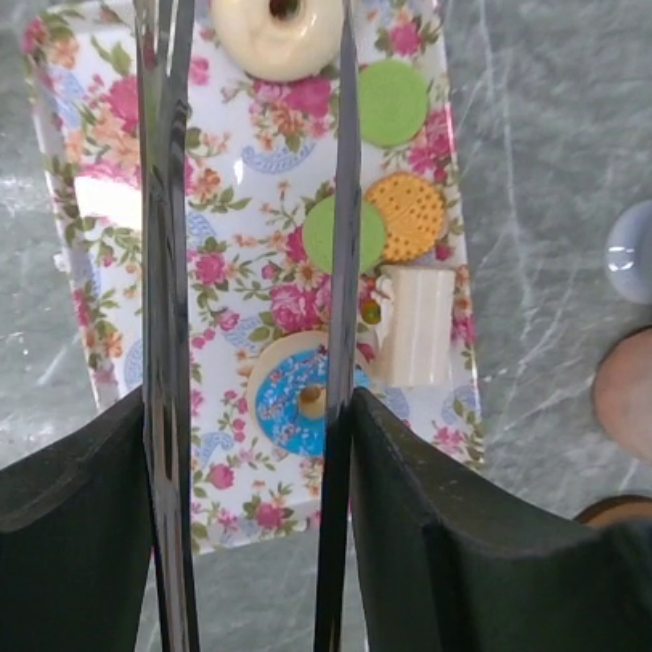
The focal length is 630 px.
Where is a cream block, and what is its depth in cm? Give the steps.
Position in the image: (416, 326)
Opposite edges: (412, 386), (416, 269)
Apparent span = sqrt((416 - 412)^2 + (386 - 269)^2) = 117 px
Real span ≈ 6.4 cm
Distance from the camera = focal length * real span / apparent span = 630 * 6.4 / 117 = 34.5 cm
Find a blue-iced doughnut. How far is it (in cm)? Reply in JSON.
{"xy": [288, 399], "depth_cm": 33.1}
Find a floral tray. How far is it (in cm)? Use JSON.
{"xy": [84, 167], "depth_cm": 32.6}
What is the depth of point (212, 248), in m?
0.34
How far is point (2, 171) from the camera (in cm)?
32.2
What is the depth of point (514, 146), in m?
0.36
